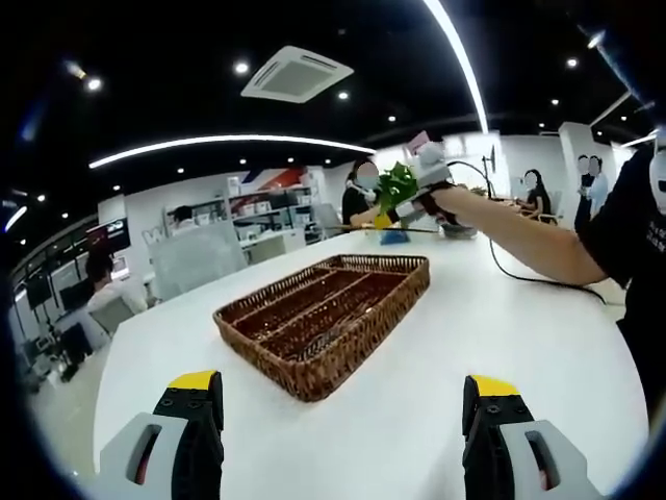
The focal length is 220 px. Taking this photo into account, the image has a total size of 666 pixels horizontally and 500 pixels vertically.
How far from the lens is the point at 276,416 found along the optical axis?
0.167 m

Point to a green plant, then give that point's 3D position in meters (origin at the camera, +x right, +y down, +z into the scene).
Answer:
[395, 185], at (0.183, -0.290, 0.729)

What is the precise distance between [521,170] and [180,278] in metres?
5.399

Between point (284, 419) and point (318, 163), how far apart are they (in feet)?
19.626

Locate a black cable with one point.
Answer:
(556,283)

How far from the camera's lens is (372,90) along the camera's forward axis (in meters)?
2.462

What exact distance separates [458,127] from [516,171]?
5.114 ft

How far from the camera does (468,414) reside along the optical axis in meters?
0.071

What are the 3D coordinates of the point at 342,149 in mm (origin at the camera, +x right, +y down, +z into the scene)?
(-42, -3010, 5031)

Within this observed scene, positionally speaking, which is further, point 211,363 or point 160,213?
point 160,213

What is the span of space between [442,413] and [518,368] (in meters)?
0.096

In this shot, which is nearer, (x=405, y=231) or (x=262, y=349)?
(x=262, y=349)

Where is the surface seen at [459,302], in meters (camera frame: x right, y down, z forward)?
(0.185, 0.056, 0.317)

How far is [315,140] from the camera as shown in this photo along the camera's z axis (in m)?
3.898

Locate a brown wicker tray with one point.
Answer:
(324,313)

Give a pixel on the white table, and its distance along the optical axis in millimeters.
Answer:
(501, 323), 232 millimeters

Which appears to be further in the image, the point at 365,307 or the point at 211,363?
the point at 365,307

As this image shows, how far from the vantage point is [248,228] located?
11.084 ft

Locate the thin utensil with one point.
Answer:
[349, 227]

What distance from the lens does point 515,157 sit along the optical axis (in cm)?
312.6

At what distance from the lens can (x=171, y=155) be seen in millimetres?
2721

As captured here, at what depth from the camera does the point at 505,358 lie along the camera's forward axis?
17.2 cm
